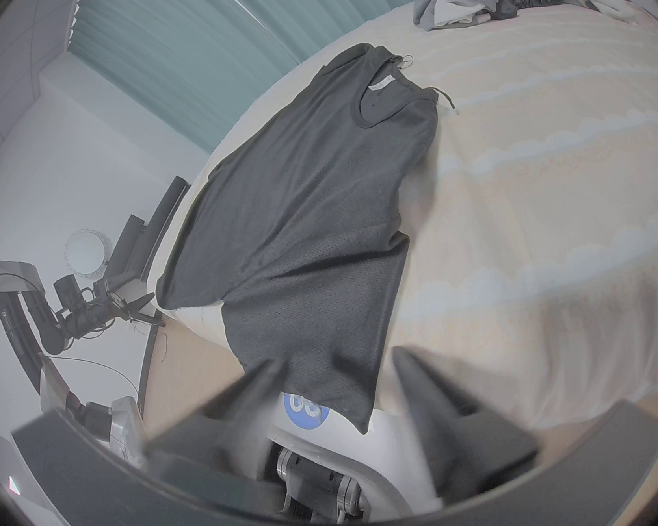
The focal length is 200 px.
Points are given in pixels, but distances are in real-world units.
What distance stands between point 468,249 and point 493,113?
0.118 meters

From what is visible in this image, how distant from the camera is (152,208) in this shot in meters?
1.739

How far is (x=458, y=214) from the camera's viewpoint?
9.8 cm

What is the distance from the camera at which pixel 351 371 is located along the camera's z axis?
10.7 centimetres

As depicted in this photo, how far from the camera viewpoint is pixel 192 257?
0.349 m

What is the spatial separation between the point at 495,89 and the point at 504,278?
0.167 m

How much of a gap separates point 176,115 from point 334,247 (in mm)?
2746

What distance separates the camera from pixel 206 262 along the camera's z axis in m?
0.292

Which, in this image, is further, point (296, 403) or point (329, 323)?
point (296, 403)

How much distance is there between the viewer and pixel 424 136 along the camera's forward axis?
110 millimetres

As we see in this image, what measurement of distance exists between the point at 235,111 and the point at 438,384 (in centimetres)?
241.5

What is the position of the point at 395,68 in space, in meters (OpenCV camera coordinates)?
(0.084, -0.244, 0.183)

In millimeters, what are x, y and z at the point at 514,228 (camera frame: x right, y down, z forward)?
(92, -15, 78)

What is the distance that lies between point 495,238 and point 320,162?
0.171 metres

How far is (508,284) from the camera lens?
7.2 cm

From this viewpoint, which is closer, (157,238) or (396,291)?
(396,291)

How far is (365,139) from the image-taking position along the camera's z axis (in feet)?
0.535

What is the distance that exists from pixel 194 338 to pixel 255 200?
1.369 metres

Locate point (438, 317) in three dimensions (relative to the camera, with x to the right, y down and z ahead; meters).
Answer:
(0.051, 0.026, 0.088)

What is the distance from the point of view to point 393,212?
0.104 meters

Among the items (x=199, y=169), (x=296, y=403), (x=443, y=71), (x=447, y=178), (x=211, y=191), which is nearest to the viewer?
(x=447, y=178)

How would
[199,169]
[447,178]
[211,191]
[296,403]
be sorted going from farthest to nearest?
[199,169] → [211,191] → [296,403] → [447,178]

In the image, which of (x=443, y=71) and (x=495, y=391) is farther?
(x=443, y=71)
